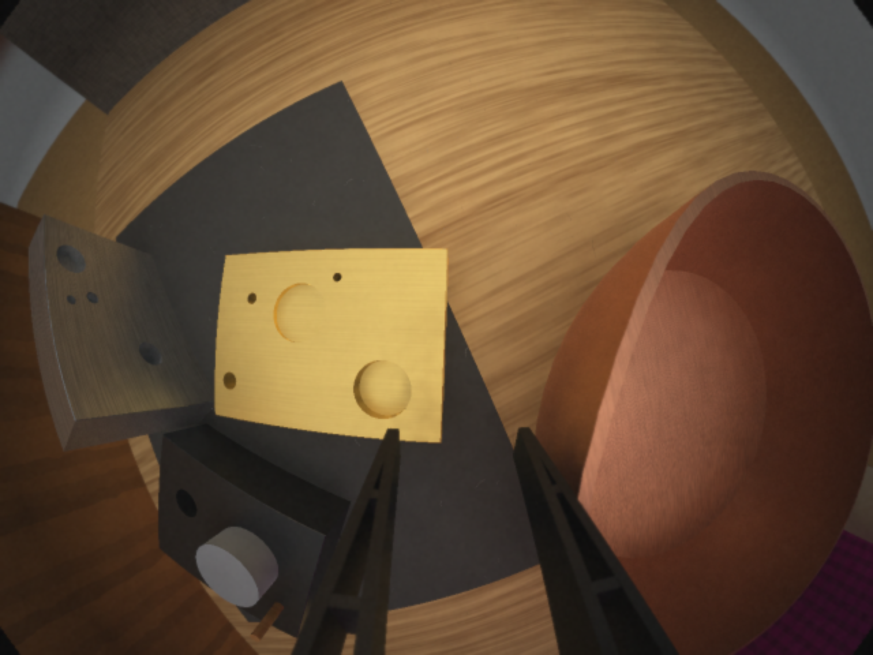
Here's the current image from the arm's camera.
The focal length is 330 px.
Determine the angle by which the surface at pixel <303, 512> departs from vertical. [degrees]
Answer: 0°
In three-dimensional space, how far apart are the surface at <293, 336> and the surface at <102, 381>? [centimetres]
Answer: 11.2 centimeters
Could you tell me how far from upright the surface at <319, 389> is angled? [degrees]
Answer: 90°
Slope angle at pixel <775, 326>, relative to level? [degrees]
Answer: 73°
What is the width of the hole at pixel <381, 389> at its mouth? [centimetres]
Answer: 3.0 centimeters
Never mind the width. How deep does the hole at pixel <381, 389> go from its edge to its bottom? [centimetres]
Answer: 1.1 centimeters
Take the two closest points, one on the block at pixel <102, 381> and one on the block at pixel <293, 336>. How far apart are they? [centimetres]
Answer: 1.4 centimeters
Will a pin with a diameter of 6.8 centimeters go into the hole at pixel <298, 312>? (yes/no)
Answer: no
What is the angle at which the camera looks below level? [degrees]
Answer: 84°
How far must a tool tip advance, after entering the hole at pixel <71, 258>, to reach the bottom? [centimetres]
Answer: 0.8 centimeters
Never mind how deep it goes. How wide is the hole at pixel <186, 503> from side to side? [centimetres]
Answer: 1.9 centimeters
